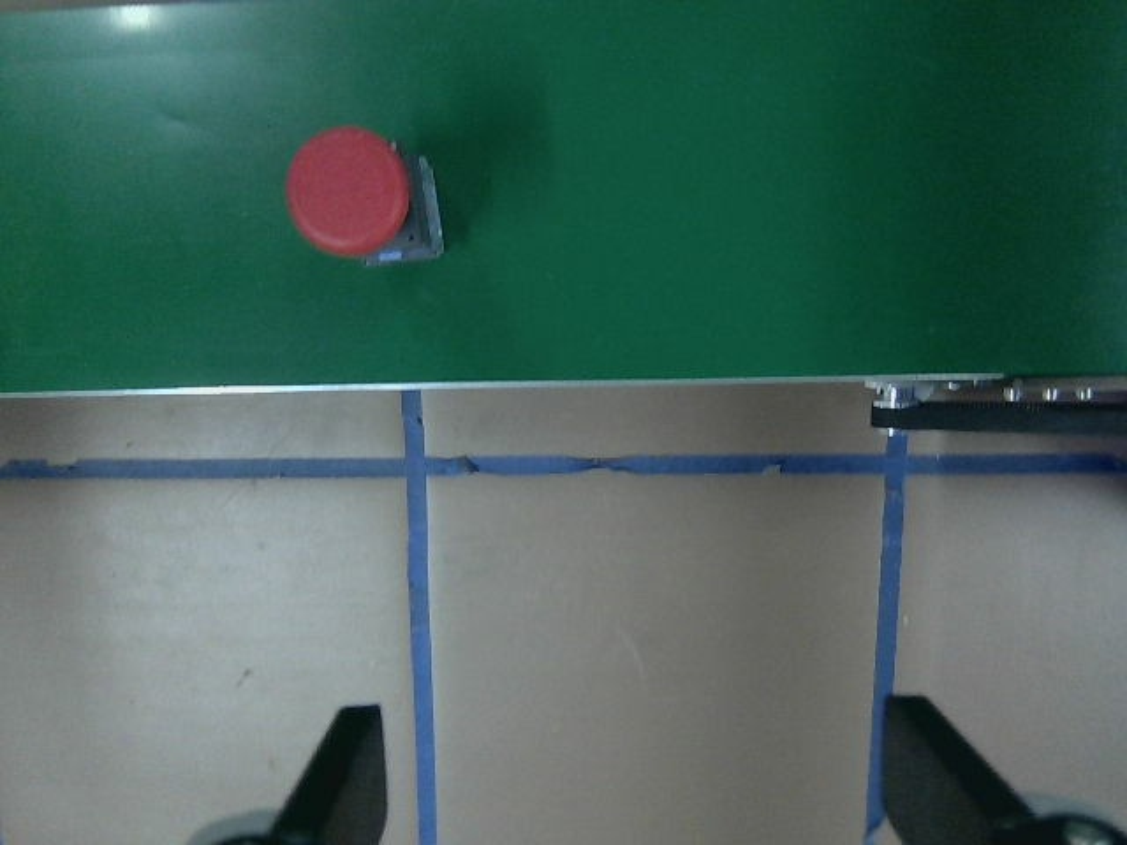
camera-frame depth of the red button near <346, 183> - 259 millimeters.
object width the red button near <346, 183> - 39 millimeters.
